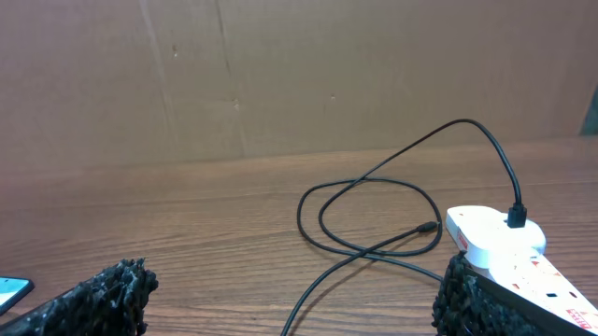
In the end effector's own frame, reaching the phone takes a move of 13.0 inches left, 8.0 inches down and 7.4 inches forward.
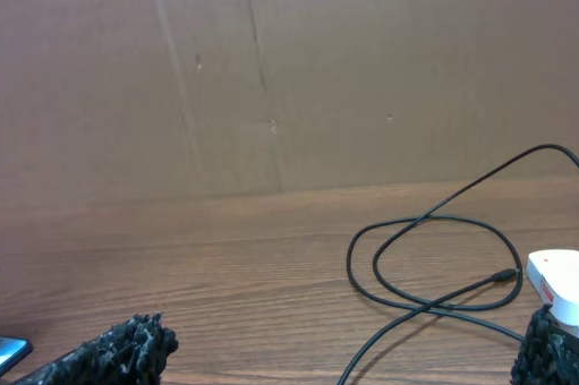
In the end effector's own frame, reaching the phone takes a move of 12.9 inches left, 8.1 inches down and 7.4 inches forward.
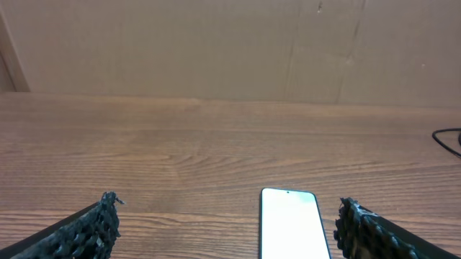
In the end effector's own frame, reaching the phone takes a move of 2.9 inches right, 6.3 inches down and 4.5 inches forward.
